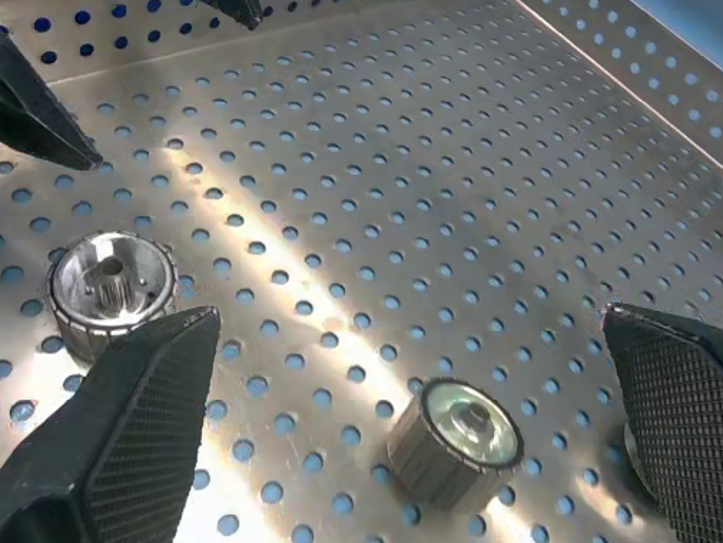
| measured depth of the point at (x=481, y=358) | 23 centimetres |
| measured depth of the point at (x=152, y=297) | 17 centimetres |
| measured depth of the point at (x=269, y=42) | 30 centimetres |
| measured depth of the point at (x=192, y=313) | 10 centimetres |
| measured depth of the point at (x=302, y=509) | 18 centimetres |
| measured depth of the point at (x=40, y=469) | 6 centimetres |
